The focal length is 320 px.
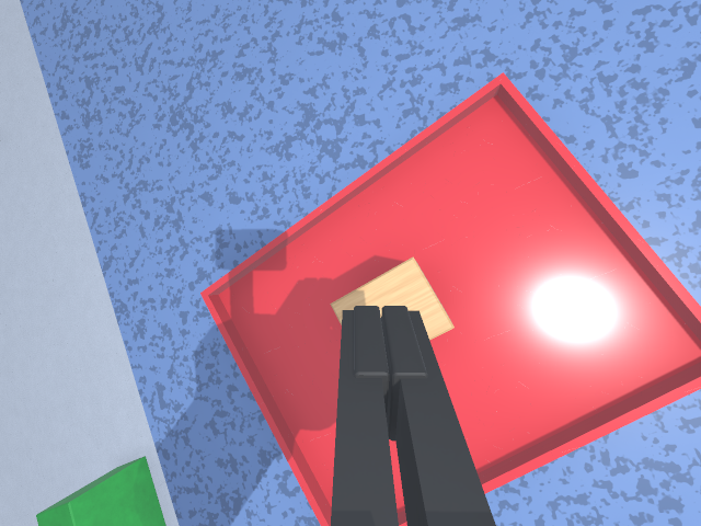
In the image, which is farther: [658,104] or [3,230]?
[3,230]

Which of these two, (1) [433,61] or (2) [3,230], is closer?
(1) [433,61]

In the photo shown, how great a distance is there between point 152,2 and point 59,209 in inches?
66.13

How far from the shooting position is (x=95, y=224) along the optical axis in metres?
0.32

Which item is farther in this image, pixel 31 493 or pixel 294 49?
pixel 31 493

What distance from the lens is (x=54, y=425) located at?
1.45 m

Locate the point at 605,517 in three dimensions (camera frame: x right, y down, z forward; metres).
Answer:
(0.160, 0.160, 0.203)

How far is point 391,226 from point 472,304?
0.263ft

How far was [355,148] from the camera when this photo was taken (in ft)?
0.84

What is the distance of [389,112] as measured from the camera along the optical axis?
25.2 centimetres

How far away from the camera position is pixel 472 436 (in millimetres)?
221

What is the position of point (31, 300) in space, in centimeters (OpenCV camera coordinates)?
(-151.0, 17.9, 152.7)

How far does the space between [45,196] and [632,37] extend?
2.12m

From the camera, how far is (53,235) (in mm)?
1518

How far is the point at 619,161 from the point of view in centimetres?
21.2

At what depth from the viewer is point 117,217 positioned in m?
0.31

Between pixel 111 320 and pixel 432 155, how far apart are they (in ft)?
5.38
